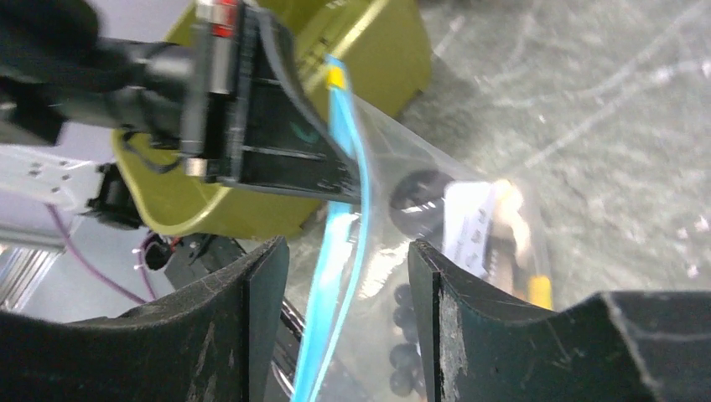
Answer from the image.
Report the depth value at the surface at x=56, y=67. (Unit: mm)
182 mm

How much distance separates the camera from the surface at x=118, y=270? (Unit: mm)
645 mm

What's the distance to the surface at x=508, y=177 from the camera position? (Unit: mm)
386 mm

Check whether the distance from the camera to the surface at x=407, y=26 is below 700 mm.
yes

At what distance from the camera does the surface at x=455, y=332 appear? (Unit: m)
0.078 m

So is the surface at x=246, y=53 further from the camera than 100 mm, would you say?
yes

